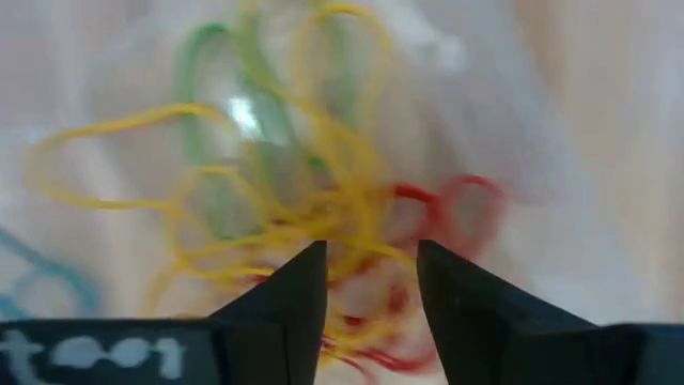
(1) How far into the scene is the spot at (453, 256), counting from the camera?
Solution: 9.2 cm.
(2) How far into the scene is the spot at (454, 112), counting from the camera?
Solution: 12.2 cm.
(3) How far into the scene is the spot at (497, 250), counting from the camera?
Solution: 13.2 cm.
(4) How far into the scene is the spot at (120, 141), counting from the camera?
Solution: 13.4 cm.
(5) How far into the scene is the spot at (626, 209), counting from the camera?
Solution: 12.5 cm.
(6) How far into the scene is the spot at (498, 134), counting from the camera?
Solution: 12.3 cm.
